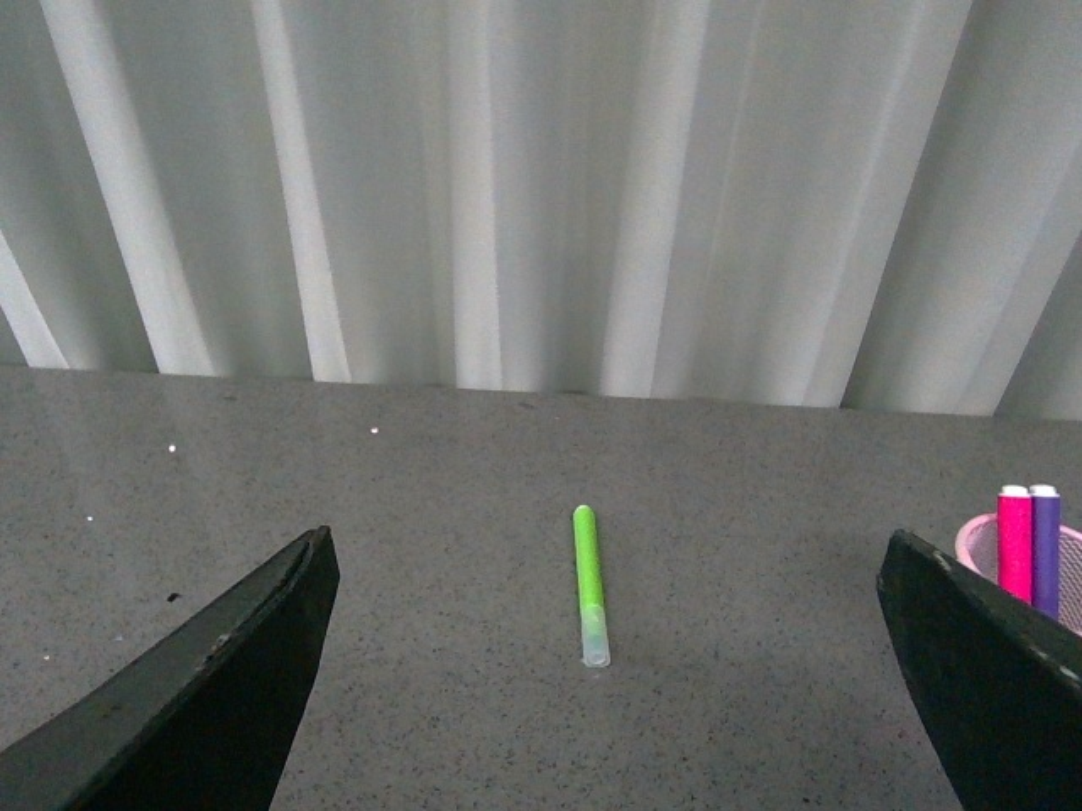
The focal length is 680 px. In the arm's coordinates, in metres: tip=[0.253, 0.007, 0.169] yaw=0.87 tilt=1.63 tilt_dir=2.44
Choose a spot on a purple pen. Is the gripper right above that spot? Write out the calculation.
Purple pen: pixel (1045, 499)
Going straight down, the gripper lands: below the picture
Gap right in the picture ≈ 0.275 m
Gap up in the picture ≈ 0.229 m
Picture right, in the arm's axes = (cos(yaw), sin(yaw)) = (cos(0.87), sin(0.87)) = (0.645, 0.764)
Picture up, in the arm's axes = (-sin(yaw), cos(yaw)) = (-0.764, 0.645)
Move = gap right × picture right + gap up × picture up = 0.275 × (0.645, 0.764) + 0.229 × (-0.764, 0.645) = (0.002, 0.358) m
Goal = tip + move = (0.253, 0.007) + (0.002, 0.358) = (0.255, 0.365) m
Distance to move = √(0.002² + 0.358²) = 0.358 m
Lined up (within 0.02 m)? 0.358 ≥ 0.02, so no
